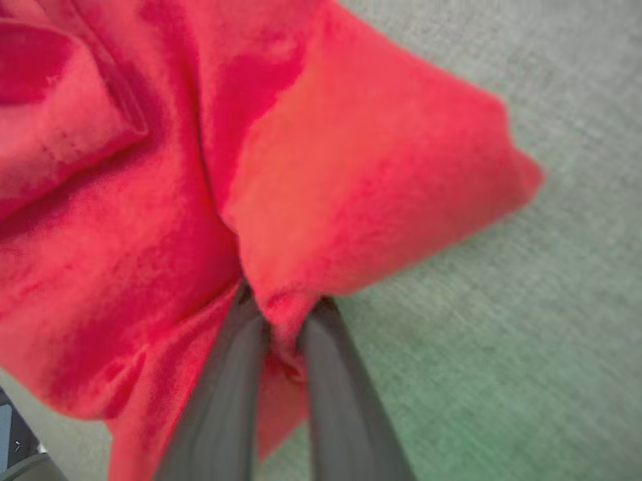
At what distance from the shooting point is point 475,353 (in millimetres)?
90

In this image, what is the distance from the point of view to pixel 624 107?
3.44 inches

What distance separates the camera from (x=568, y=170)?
3.48 inches

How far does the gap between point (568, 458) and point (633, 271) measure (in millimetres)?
49

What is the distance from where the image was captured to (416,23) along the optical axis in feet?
0.31

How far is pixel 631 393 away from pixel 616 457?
0.054 feet

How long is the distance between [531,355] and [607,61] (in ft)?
0.25

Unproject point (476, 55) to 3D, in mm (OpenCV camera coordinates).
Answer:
(42, -50, 93)

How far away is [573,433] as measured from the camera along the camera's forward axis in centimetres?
8.6

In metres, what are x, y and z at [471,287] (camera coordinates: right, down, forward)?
(0.039, 0.012, 0.091)

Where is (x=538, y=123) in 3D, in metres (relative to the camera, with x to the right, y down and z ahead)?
(0.056, -0.030, 0.090)

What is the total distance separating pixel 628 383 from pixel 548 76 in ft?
0.26

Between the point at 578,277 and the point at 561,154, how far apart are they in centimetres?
3.1

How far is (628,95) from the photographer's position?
3.44 inches

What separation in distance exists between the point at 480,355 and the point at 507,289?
0.02 metres

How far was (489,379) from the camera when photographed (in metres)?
0.09

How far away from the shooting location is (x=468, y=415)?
91 millimetres

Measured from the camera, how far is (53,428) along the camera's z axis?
5.25 inches
